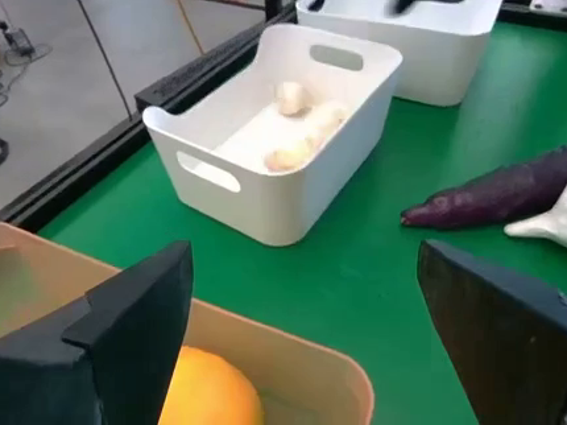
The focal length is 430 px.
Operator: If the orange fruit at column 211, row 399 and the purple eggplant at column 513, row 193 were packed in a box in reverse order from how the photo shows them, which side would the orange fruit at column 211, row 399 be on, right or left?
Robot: right
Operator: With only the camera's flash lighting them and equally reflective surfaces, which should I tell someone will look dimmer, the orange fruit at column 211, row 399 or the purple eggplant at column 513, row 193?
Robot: the purple eggplant
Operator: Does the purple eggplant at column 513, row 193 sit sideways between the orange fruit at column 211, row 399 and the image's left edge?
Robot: no
